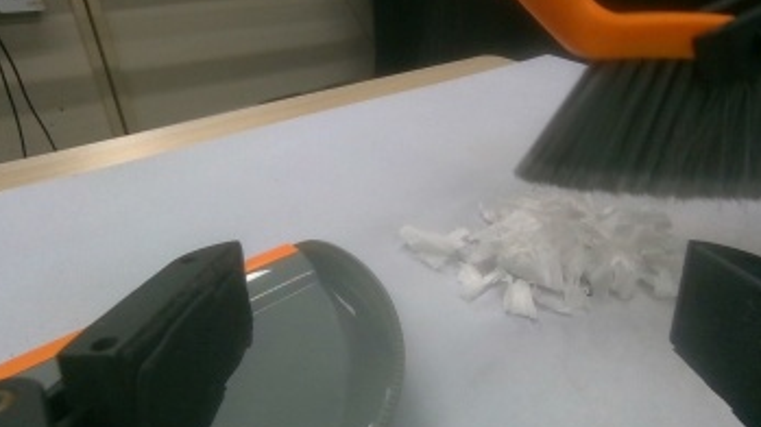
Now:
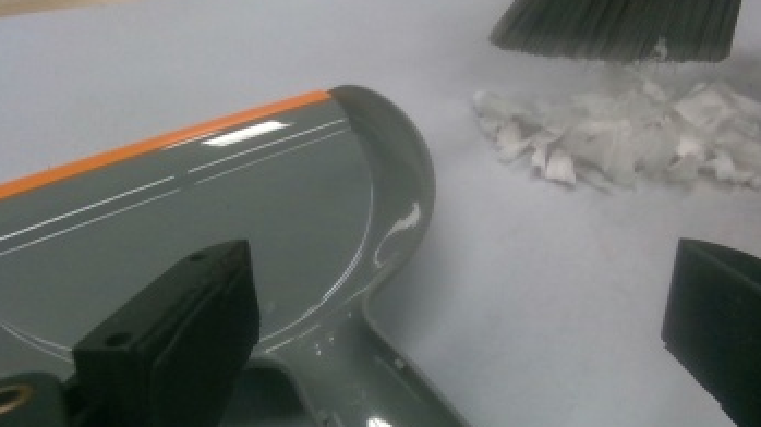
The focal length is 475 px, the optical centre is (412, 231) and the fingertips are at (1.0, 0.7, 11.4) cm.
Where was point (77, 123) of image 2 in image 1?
[45, 302]
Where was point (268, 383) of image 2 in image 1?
out of view
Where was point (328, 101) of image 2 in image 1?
[296, 254]
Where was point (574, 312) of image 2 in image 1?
out of view
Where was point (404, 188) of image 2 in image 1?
[374, 341]
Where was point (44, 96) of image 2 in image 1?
[11, 277]
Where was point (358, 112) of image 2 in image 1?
[324, 264]
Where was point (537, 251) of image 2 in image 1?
[510, 391]
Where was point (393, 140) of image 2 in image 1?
[359, 291]
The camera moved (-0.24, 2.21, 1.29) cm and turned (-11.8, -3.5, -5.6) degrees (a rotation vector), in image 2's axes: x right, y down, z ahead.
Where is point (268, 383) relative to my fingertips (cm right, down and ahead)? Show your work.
Match in image 1: out of view, so can't triangulate
Estimated depth ≈ 14.9 cm
Right of the camera = (x - centre x) * depth / focal length = (268 - 412) * 14.9 / 475 = -4.5 cm
Down from the camera = (y - centre y) * depth / focal length = (383 - 231) * 14.9 / 475 = 4.8 cm
From the fingertips = (right, down, depth) - fingertips = (-4.5, 4.8, 14.9) - (1.0, 0.7, 11.4) = (-5.5, 4.1, 3.5) cm
Between the fingers? no
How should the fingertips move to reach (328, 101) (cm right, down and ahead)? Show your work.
Match in image 1: (296, 254)
Lens distortion: small
Without the rotation = (296, 254) rotated by (11.8, 3.5, 5.6) degrees = (328, 146)
Parallax in y = 146 - 101 = 45 px
Pixels from centre = 146 - 231 = -85 px
Depth = (focal length * move down - pixels from centre * move ahead) / parallax = (475 * 2.21 - (-85) * 1.29) / 45 = (1049.75 - (-109.65)) / 45 = 1159.4 / 45 = 25.8 cm
Right of the camera = (x - centre x) * depth / focal length = (328 - 412) * 25.8 / 475 = -4.6 cm
Down from the camera = (y - centre y) * depth / focal length = (101 - 231) * 25.8 / 475 = -7.1 cm
From the fingertips = (right, down, depth) - fingertips = (-4.6, -7.1, 25.8) - (1.0, 0.7, 11.4) = (-5.6, -7.8, 14.4) cm
Between the fingers? no
